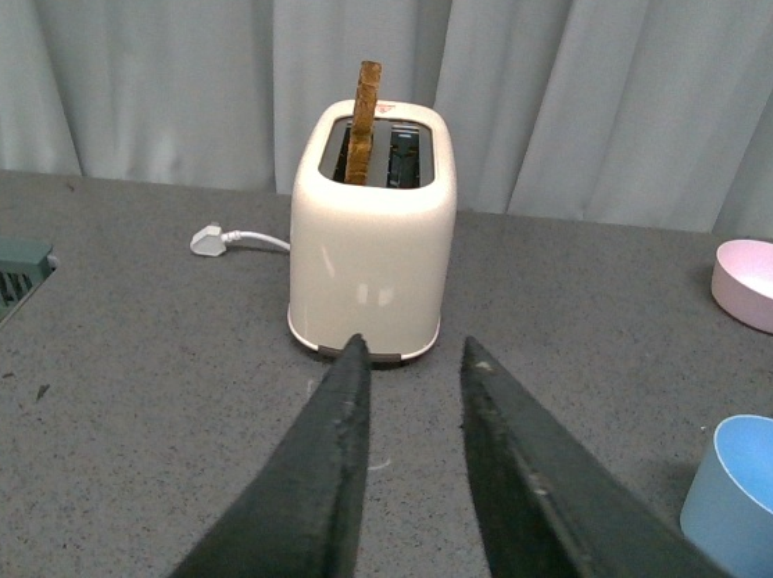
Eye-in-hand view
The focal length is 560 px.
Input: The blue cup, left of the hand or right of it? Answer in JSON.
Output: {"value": "right"}
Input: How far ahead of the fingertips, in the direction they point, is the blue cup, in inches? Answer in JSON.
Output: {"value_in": 4.6}
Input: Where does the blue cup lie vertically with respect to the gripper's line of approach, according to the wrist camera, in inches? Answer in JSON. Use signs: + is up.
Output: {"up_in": -8.6}
